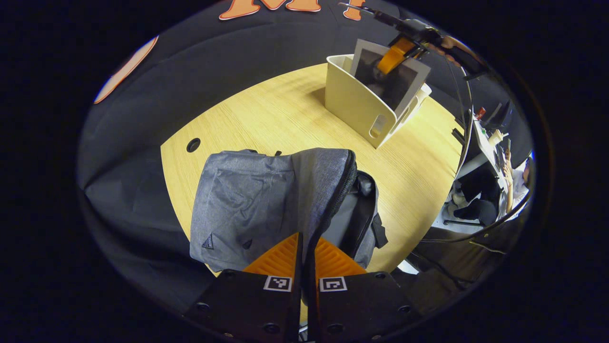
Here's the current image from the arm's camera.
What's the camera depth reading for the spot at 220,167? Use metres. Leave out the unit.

0.303

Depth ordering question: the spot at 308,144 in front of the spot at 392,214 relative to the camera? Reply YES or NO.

NO

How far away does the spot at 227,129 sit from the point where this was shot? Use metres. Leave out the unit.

0.403

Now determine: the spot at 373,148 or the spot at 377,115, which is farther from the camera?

spot at 373,148

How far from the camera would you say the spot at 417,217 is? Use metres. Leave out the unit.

0.286

